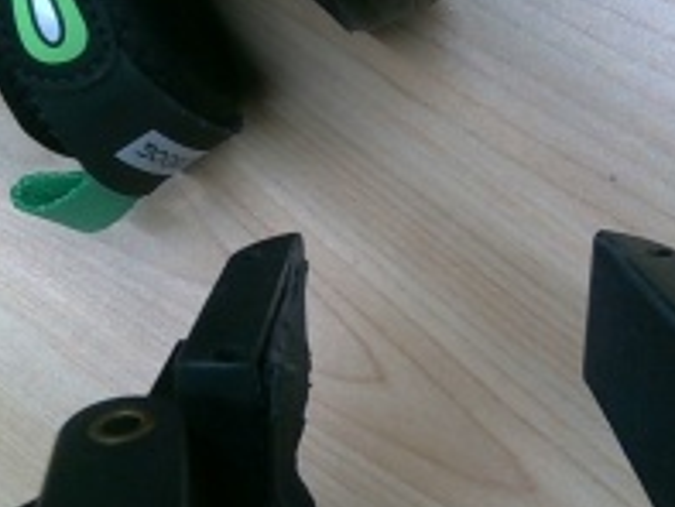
| more distant: point x=601, y=344 or point x=457, y=501 | Point x=457, y=501 |
| point x=591, y=118 depth | 0.16 m |
| camera-to-point x=46, y=409 distance | 0.17 m |
| 3D distance between point x=46, y=409 and point x=361, y=402 | 0.07 m |
| less depth (point x=361, y=402 vs point x=173, y=104) | Point x=173, y=104 |
